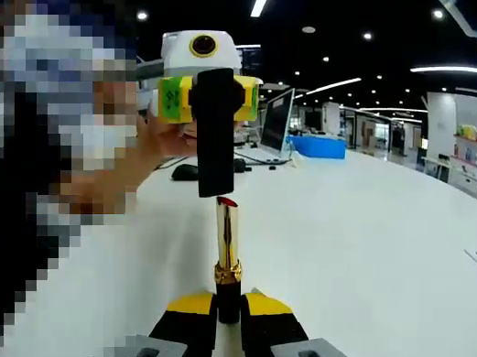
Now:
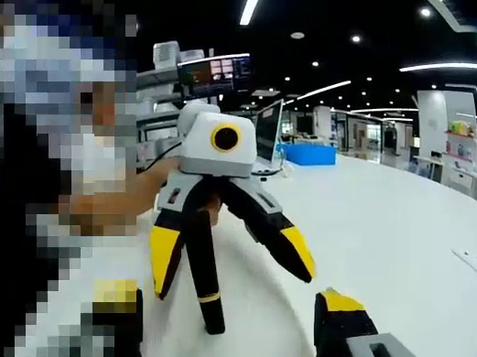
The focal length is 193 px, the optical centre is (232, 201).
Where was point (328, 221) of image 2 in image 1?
[338, 213]
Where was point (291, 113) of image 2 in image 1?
[300, 108]
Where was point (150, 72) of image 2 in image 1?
[159, 61]
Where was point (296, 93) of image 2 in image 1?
[305, 88]
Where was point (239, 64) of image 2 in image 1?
[249, 55]
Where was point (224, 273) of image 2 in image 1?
hidden
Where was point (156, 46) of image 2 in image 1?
[165, 35]
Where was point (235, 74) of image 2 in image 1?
[245, 65]
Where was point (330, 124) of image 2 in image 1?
[339, 121]
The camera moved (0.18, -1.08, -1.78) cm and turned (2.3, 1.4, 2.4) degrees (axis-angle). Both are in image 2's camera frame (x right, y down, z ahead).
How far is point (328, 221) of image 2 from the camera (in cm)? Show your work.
Same point in image 1: (338, 213)
Lens distortion: too large to triangulate
Depth ~ 29.7 cm
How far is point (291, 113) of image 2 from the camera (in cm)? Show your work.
Same point in image 1: (300, 108)
Lens distortion: too large to triangulate
Depth ~ 501.2 cm
